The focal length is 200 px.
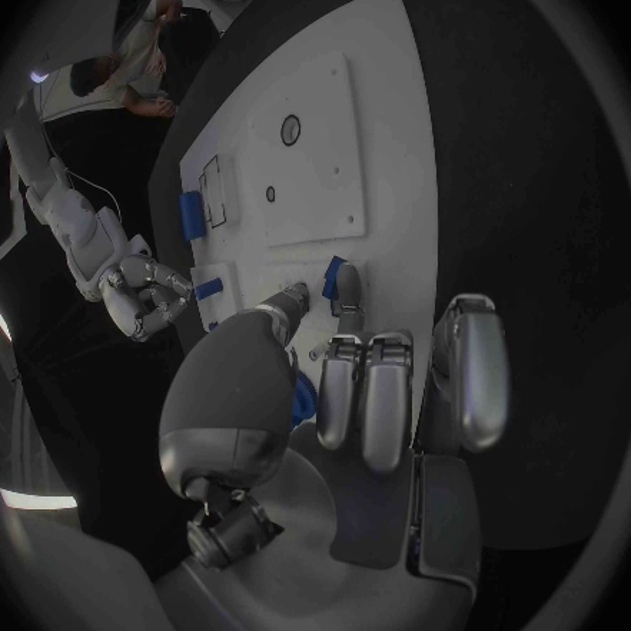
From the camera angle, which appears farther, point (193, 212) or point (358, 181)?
point (193, 212)

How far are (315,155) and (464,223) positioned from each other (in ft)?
0.371

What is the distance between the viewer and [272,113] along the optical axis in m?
0.134

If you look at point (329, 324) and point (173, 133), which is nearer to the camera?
point (329, 324)

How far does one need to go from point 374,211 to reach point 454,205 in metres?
0.056

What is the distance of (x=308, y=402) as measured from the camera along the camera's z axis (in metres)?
0.215

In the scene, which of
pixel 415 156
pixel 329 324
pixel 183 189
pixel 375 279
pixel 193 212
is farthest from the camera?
pixel 183 189

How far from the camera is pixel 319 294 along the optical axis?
165mm

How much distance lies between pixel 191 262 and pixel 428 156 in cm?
41.5

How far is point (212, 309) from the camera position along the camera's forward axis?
0.294 metres

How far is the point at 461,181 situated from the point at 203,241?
33.4cm

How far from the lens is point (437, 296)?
0.406 feet

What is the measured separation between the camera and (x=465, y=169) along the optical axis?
88 millimetres

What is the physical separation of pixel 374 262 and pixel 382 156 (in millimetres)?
62

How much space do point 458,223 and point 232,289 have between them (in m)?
0.249

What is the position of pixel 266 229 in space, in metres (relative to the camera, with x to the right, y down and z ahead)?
(-0.048, -0.067, 0.179)

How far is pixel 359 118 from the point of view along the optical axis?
108 mm

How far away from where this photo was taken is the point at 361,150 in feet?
0.376

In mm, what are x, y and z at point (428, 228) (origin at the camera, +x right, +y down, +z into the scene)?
(75, -46, 110)

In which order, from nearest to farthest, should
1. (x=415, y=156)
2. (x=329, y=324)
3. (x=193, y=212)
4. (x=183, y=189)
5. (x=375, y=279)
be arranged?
(x=415, y=156) < (x=375, y=279) < (x=329, y=324) < (x=193, y=212) < (x=183, y=189)

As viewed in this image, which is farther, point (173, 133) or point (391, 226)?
point (173, 133)

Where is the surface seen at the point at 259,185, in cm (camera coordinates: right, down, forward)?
(-5.4, -10.2, 16.8)

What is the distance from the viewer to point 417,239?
0.117 metres
